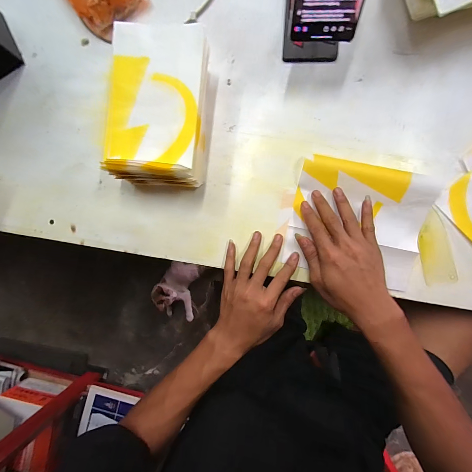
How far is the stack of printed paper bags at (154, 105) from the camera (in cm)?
33.4
